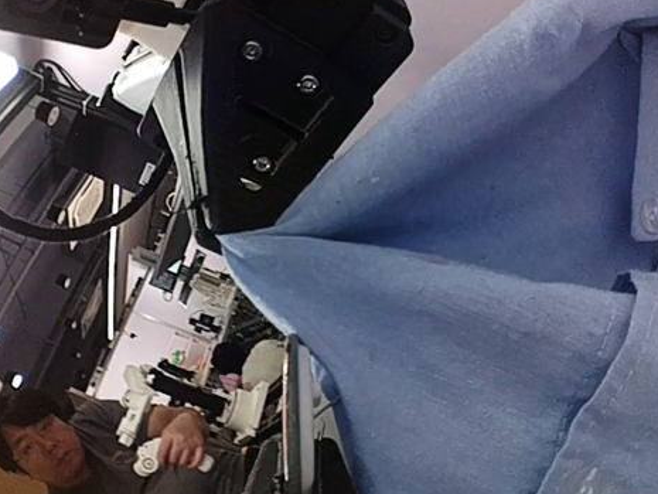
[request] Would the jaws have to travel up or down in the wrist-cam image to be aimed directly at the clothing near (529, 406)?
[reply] Up
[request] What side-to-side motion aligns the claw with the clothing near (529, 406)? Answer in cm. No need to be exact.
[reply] Right: 5 cm
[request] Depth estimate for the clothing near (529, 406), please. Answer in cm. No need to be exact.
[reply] 8 cm
